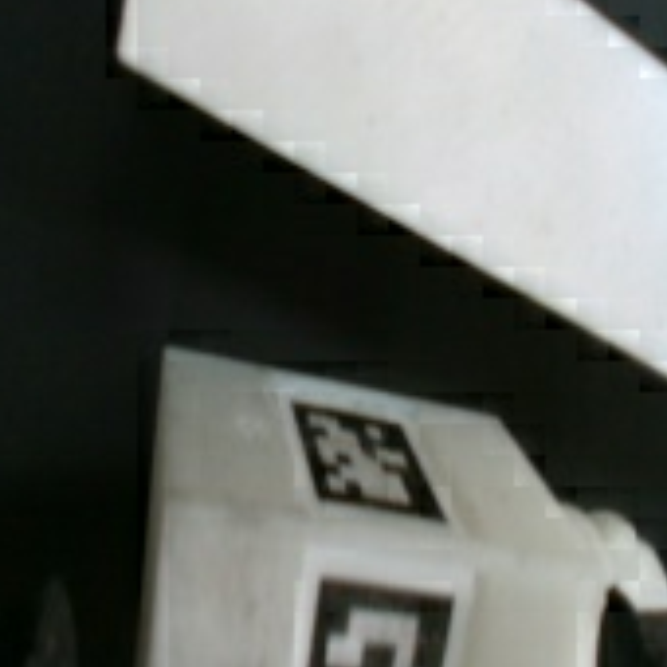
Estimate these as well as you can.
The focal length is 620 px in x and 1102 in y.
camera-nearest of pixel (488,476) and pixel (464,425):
pixel (488,476)
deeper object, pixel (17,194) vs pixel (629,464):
pixel (629,464)
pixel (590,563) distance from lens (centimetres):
9.5
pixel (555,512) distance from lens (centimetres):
9.5
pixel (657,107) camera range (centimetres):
7.9
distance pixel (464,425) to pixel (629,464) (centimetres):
4.0
